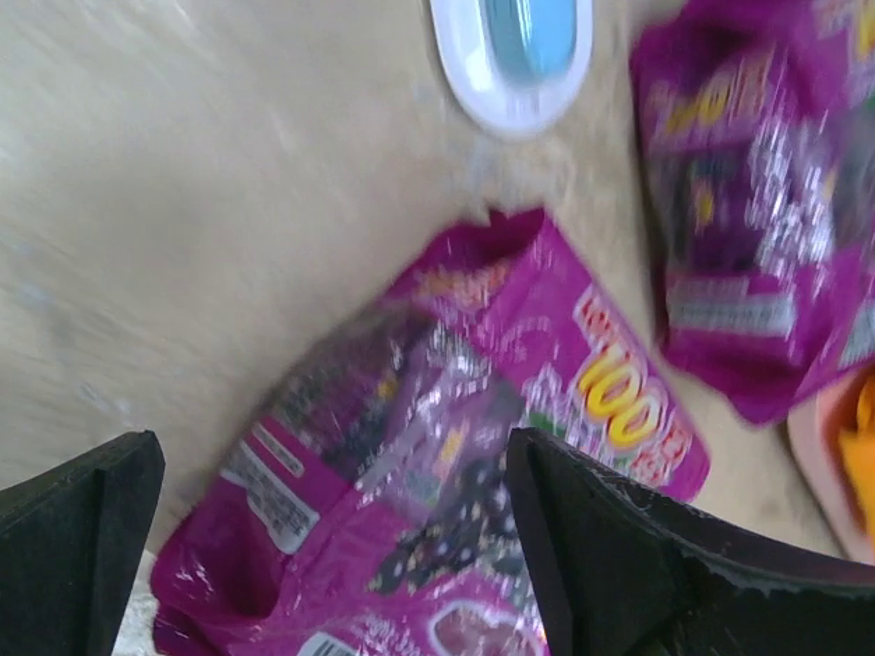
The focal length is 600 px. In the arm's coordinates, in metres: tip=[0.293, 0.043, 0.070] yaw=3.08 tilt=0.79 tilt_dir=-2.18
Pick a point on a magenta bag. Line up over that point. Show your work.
Magenta bag: at (790, 87)
Where the gripper would land: (288, 409)
Offset right in the picture ~ 0.167 m
Offset up in the picture ~ 0.100 m
Picture right, in the arm's axes = (cos(yaw), sin(yaw)) = (cos(3.08), sin(3.08)) = (-0.998, 0.062)
Picture up, in the arm's axes = (-sin(yaw), cos(yaw)) = (-0.062, -0.998)
Move = offset right * picture right + offset up * picture up = 0.167 * (-0.998, 0.062) + 0.100 * (-0.062, -0.998) = (-0.173, -0.089) m
Goal = tip + move = (0.293, 0.043) + (-0.173, -0.089) = (0.120, -0.046) m
Distance to move = sqrt((-0.173)**2 + (-0.089)**2) = 0.195 m
Lined up already (within 0.02 m)? 0.195 >= 0.02, so no
